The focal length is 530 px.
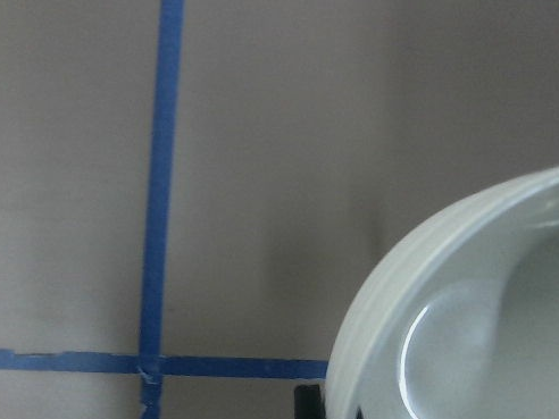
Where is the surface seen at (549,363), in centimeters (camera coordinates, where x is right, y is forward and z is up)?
(10.0, 19.2, -5.7)

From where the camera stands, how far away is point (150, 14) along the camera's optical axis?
233mm

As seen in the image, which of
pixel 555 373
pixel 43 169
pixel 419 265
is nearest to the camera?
pixel 419 265

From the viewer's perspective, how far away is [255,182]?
243 mm

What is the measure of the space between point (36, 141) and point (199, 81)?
77 mm

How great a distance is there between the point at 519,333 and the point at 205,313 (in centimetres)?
13.6

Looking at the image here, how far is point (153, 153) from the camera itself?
239mm

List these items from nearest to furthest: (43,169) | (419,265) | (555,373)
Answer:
(419,265), (555,373), (43,169)

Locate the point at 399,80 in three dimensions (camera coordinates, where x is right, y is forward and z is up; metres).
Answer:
(0.055, 0.243, 0.059)

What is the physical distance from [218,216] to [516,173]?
0.469 ft

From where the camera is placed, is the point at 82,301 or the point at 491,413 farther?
the point at 82,301

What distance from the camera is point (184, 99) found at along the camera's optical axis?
0.780ft

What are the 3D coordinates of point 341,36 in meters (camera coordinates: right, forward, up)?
(0.028, 0.240, 0.078)

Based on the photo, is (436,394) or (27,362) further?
(27,362)

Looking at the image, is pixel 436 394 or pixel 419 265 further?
pixel 436 394

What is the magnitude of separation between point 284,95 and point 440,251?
0.455ft

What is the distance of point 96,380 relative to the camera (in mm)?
247

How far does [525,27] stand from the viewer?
24.5cm

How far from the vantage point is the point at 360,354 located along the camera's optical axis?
130mm

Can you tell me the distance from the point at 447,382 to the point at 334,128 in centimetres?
11.9

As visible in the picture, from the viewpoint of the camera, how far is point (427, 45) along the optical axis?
24.3 cm

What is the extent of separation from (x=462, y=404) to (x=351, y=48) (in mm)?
157

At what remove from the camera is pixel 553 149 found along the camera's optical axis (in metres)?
0.251
